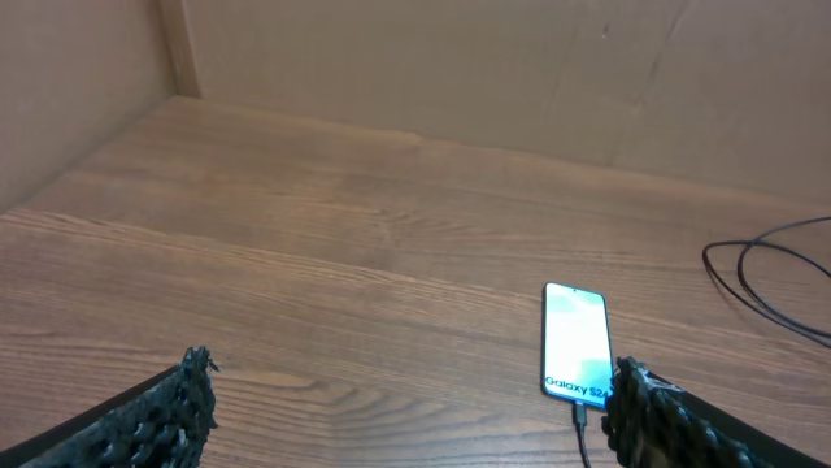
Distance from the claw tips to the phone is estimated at 41.0 centimetres.
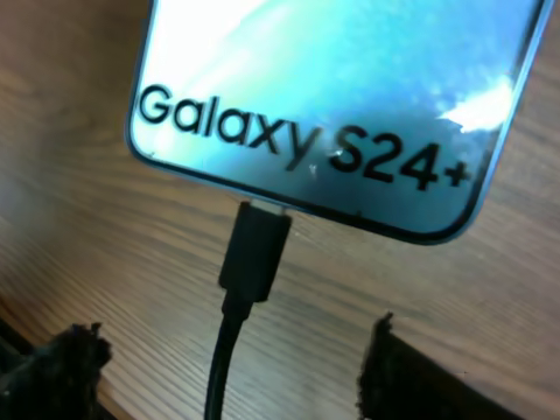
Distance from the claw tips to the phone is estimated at 6.1 centimetres.
